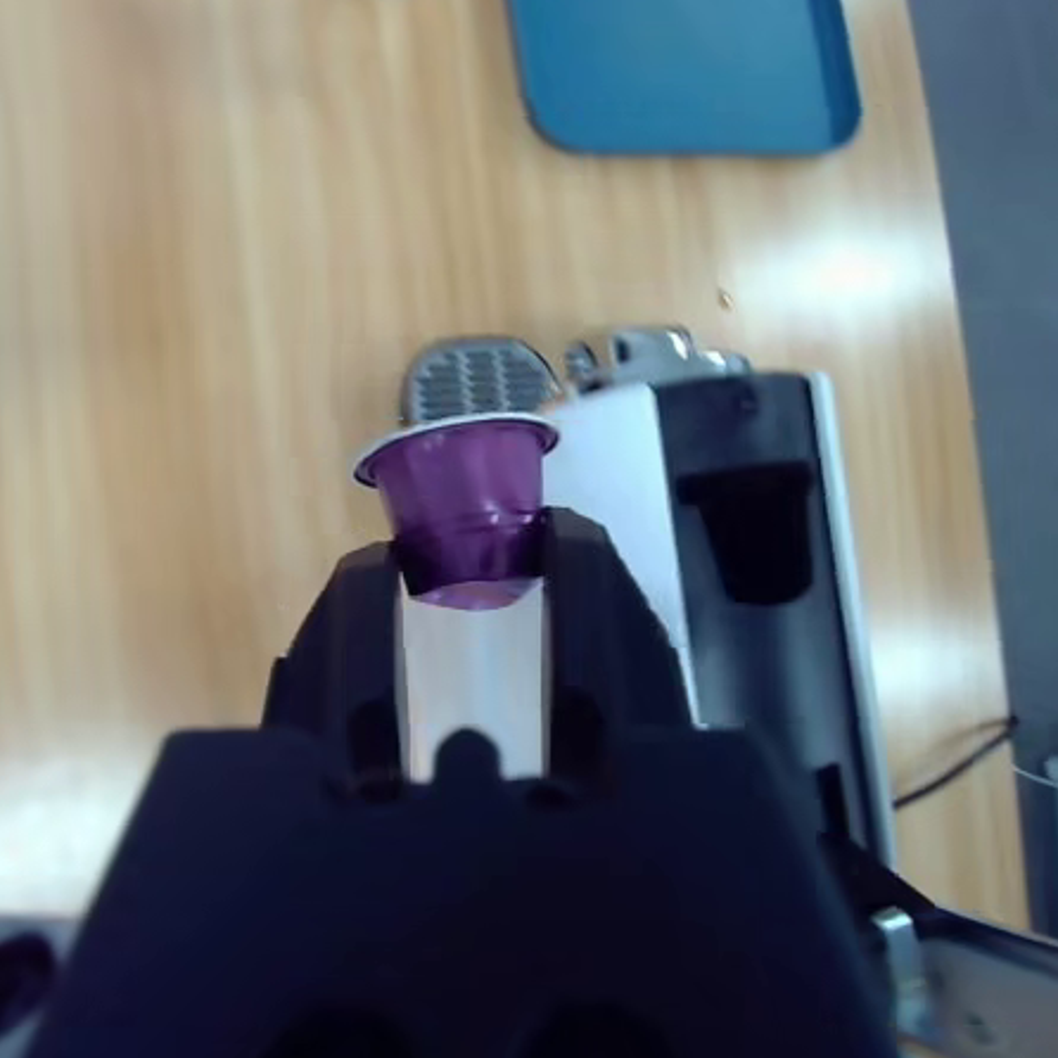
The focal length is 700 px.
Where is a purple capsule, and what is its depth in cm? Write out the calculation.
Position in the image: (466, 506)
Edges: (456, 418), (456, 606)
Apparent size = 606 - 418 = 188 px
Actual size ~ 3.1 cm
Depth = focal length * actual size / apparent size = 700 * 3.1 / 188 = 11.5 cm
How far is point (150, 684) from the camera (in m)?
0.335
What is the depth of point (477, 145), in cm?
38.9
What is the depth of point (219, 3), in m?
0.352
